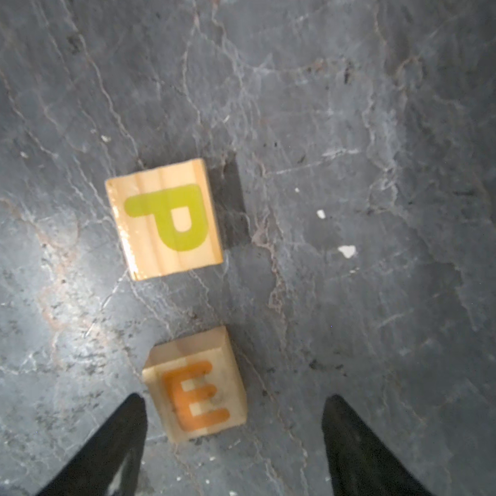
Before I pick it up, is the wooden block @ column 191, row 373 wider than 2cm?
yes
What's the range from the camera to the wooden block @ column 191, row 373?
93mm
